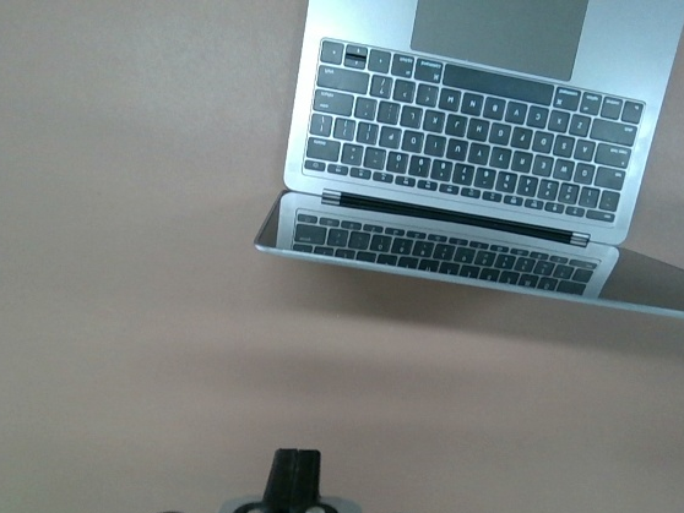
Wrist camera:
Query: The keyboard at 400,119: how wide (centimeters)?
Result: About 10.0 cm.
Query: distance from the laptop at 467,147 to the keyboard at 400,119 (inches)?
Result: Somewhere around 2.4 in.
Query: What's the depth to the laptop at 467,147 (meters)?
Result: Approximately 0.390 m.
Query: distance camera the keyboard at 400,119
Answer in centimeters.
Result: Roughly 38.2 cm from the viewpoint.
